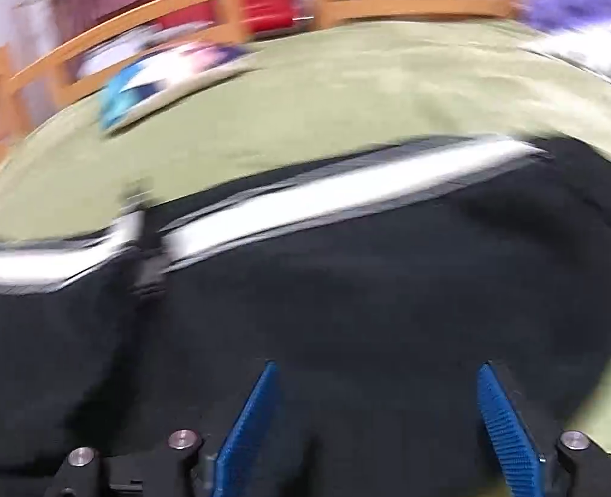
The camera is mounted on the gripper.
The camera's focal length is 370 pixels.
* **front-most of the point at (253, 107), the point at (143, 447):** the point at (143, 447)
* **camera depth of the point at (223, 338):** 20 cm
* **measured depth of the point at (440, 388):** 15 cm
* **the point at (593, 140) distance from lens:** 34 cm
